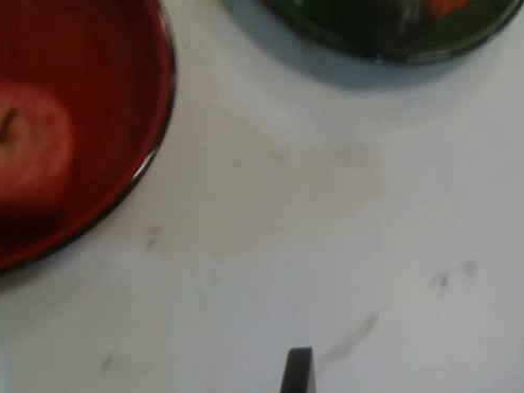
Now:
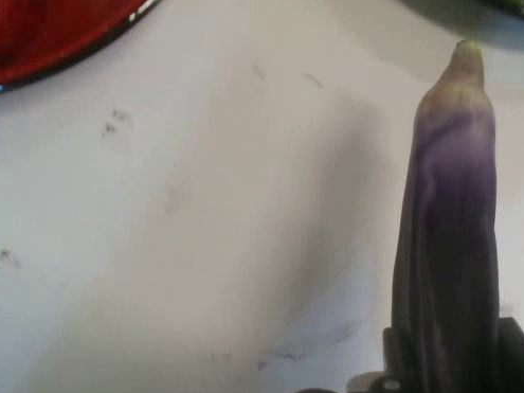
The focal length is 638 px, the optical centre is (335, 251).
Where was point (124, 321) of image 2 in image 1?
[208, 367]
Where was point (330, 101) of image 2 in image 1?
[290, 164]
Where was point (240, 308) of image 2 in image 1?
[286, 328]
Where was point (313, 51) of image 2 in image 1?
[265, 135]
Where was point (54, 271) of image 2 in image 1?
[145, 350]
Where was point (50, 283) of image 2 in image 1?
[145, 359]
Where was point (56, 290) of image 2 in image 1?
[151, 363]
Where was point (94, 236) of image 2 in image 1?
[164, 315]
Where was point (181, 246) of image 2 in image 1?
[227, 300]
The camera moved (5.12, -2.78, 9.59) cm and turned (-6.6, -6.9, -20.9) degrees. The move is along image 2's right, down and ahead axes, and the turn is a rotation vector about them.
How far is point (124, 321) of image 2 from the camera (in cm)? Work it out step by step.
Same point in image 1: (208, 367)
Lens distortion: small
Without the rotation = (208, 367) rotated by (6.6, 6.9, 20.9) degrees = (267, 255)
Shift in x = 267 - 124 = 143 px
Pixels from centre = 267 - 335 = -68 px
Depth = (focal length * move right - pixels from centre * move ahead) / shift = (638 * 5.12 - (-68) * 9.59) / 143 = (3266.56 - (-652.12)) / 143 = 3918.68 / 143 = 27.4 cm
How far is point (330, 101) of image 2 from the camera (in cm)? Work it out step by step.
Same point in image 1: (290, 164)
Lens distortion: small
Without the rotation = (290, 164) rotated by (6.6, 6.9, 20.9) degrees = (414, 92)
Shift in x = 414 - 330 = 84 px
Pixels from centre = 414 - 335 = 79 px
Depth = (focal length * move right - pixels from centre * move ahead) / shift = (638 * 5.12 - 79 * 9.59) / 84 = (3266.56 - 757.61) / 84 = 2508.95 / 84 = 29.9 cm
